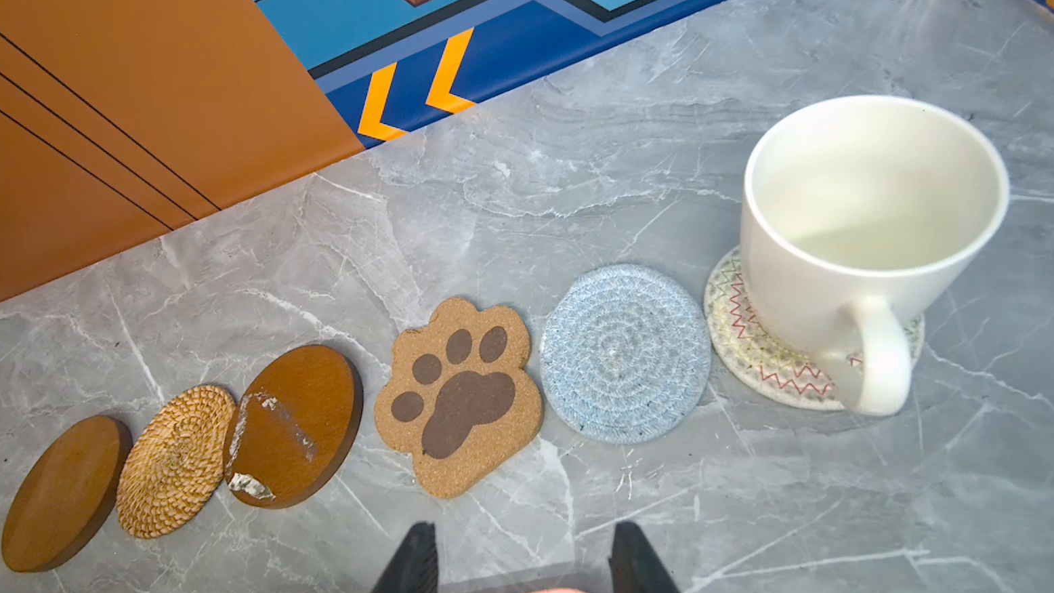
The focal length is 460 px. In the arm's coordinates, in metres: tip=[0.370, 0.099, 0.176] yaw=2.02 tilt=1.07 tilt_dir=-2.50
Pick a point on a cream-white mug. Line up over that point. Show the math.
Cream-white mug: pixel (874, 205)
Going straight down, the gripper lands at: (637, 576)
Error right in the picture ≈ 0.136 m
Error up in the picture ≈ 0.135 m
Picture right, in the arm's axes = (cos(yaw), sin(yaw)) = (cos(2.02), sin(2.02)) = (-0.434, 0.901)
Picture up, in the arm's axes = (-sin(yaw), cos(yaw)) = (-0.901, -0.434)
Move = error right × picture right + error up × picture up = 0.136 × (-0.434, 0.901) + 0.135 × (-0.901, -0.434) = (-0.181, 0.064) m
Goal = tip + move = (0.370, 0.099) + (-0.181, 0.064) = (0.189, 0.163) m
Length of the move = √((-0.181)² + 0.064²) = 0.192 m
Lined up before moving (within 0.02 m)? 0.192 ≥ 0.02, so no
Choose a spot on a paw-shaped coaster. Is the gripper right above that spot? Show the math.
Paw-shaped coaster: pixel (458, 406)
Going straight down, the gripper lands at: (637, 576)
Error right in the picture ≈ -0.102 m
Error up in the picture ≈ 0.090 m
Picture right, in the arm's axes = (cos(yaw), sin(yaw)) = (cos(2.02), sin(2.02)) = (-0.434, 0.901)
Picture up, in the arm's axes = (-sin(yaw), cos(yaw)) = (-0.901, -0.434)
Move = error right × picture right + error up × picture up = -0.102 × (-0.434, 0.901) + 0.090 × (-0.901, -0.434) = (-0.037, -0.131) m
Goal = tip + move = (0.370, 0.099) + (-0.037, -0.131) = (0.333, -0.032) m
Length of the move = √((-0.037)² + (-0.131)²) = 0.136 m
Lined up (within 0.02 m)? 0.136 ≥ 0.02, so no
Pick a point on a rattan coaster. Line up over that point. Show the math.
Rattan coaster: pixel (169, 482)
Going straight down, the gripper lands at: (637, 576)
Error right in the picture ≈ -0.338 m
Error up in the picture ≈ 0.063 m
Picture right, in the arm's axes = (cos(yaw), sin(yaw)) = (cos(2.02), sin(2.02)) = (-0.434, 0.901)
Picture up, in the arm's axes = (-sin(yaw), cos(yaw)) = (-0.901, -0.434)
Move = error right × picture right + error up × picture up = -0.338 × (-0.434, 0.901) + 0.063 × (-0.901, -0.434) = (0.090, -0.332) m
Goal = tip + move = (0.370, 0.099) + (0.090, -0.332) = (0.460, -0.233) m
Length of the move = √(0.090² + (-0.332)²) = 0.344 m
Lined up before moving (within 0.02 m)? 0.344 ≥ 0.02, so no
